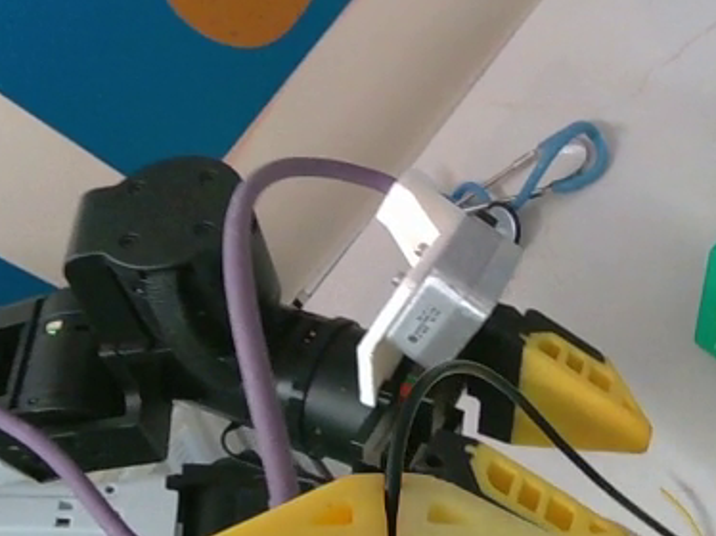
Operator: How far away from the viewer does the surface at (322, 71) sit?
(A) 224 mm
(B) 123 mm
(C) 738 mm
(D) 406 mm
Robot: (C)
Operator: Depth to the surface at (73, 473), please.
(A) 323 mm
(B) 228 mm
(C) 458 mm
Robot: (A)
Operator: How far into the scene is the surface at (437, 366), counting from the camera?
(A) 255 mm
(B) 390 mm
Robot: (A)
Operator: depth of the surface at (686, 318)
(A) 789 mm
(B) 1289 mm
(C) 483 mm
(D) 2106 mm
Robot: (C)
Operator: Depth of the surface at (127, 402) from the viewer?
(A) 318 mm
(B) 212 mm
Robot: (A)
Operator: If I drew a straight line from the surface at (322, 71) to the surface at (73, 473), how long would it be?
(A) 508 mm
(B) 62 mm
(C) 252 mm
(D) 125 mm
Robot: (A)
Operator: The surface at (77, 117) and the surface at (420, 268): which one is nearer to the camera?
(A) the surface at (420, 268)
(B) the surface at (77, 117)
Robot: (A)
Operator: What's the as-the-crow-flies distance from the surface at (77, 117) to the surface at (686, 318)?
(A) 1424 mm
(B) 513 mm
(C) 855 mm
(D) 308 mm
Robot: (B)
